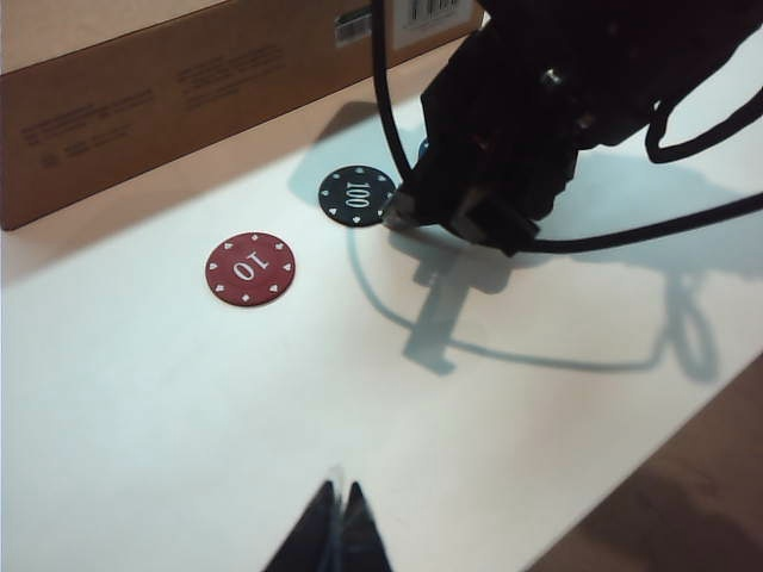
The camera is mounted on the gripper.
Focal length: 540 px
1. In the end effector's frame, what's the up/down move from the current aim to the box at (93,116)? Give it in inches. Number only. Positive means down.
-1.2
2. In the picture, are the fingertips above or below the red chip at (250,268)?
below
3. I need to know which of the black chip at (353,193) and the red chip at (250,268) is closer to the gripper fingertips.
red chip
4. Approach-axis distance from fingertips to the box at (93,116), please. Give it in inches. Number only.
6.9
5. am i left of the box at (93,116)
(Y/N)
N
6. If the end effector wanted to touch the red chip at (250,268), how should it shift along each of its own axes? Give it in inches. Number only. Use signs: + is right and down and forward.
(-2.1, 1.1, 5.8)
